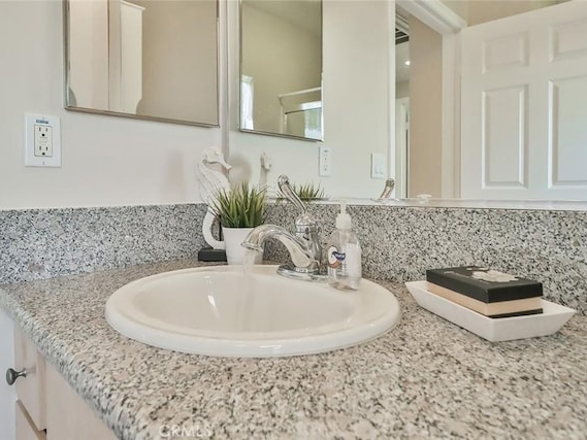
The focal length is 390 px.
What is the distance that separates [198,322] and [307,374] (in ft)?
1.57

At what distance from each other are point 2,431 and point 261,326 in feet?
2.08

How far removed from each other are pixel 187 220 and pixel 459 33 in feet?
2.81

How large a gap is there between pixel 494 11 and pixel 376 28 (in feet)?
1.18

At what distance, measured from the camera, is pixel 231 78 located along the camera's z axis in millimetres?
1322

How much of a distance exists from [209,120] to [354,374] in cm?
102

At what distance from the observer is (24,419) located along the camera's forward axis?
2.57ft

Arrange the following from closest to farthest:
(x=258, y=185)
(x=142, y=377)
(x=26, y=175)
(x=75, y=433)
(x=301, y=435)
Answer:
1. (x=301, y=435)
2. (x=142, y=377)
3. (x=75, y=433)
4. (x=26, y=175)
5. (x=258, y=185)

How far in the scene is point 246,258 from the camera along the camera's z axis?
852 mm

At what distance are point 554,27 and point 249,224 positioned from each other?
77 cm

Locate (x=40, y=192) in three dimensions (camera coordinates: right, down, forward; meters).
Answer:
(-0.60, -0.07, 0.92)

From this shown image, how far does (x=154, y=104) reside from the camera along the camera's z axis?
43.7 inches

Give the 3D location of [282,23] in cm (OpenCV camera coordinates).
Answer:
(-4, -67, 132)

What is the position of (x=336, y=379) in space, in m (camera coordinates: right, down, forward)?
(0.04, 0.16, 0.40)

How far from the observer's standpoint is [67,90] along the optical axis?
3.09ft

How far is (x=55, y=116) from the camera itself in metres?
0.93

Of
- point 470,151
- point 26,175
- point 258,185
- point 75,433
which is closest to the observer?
point 75,433

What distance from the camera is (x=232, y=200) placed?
1.06 meters

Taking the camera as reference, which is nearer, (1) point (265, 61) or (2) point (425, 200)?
(2) point (425, 200)

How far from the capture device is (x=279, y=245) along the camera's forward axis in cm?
112

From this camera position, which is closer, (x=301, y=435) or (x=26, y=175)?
(x=301, y=435)

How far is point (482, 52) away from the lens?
29.5 inches

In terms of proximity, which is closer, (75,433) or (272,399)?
(272,399)
